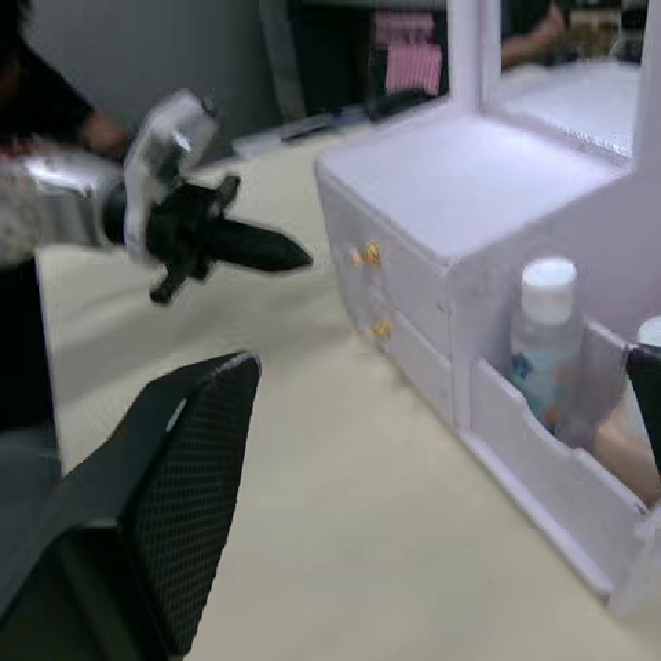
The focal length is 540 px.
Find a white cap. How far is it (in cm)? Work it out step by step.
Pixel: (551, 276)
Opposite edges: (549, 258), (549, 324)
Size in pixels = 324 - 258 = 66 px
Real size ≈ 2.8 cm
Depth = focal length * real size / size in pixels = 540 * 2.8 / 66 = 22.9 cm
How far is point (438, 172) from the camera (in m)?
0.307
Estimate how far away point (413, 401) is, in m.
0.332
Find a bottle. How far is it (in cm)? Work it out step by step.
Pixel: (548, 322)
Opposite edges: (511, 338), (579, 348)
Size in pixels = sqrt((579 - 511)^2 + (348 - 338)^2) = 69 px
Real size ≈ 3.0 cm
Depth = focal length * real size / size in pixels = 540 * 3.0 / 69 = 23.5 cm
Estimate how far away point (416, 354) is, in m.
0.304
